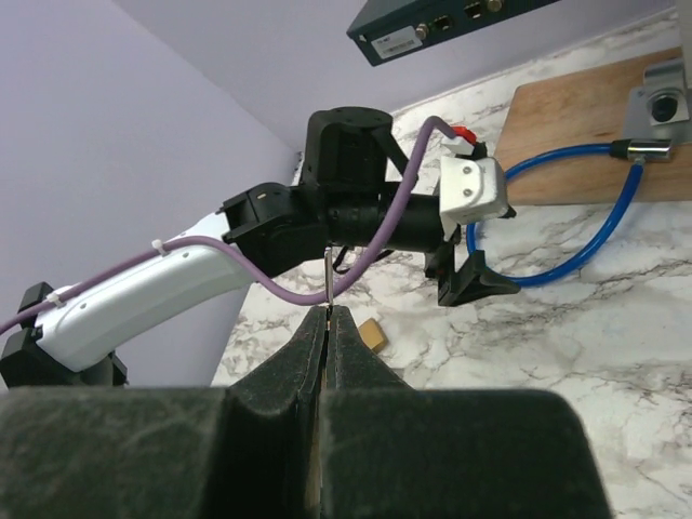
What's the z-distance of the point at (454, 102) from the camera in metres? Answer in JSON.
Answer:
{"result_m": 0.79}
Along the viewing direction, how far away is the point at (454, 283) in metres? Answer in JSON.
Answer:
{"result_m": 0.40}
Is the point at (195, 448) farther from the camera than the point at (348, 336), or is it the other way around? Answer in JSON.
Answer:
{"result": "point at (348, 336)"}
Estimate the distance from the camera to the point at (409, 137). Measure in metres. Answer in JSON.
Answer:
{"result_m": 0.83}
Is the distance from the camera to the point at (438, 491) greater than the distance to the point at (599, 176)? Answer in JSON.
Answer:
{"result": false}
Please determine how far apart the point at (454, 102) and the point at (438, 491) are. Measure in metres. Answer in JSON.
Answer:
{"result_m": 0.84}
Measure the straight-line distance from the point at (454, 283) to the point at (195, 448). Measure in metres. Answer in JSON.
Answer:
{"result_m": 0.38}
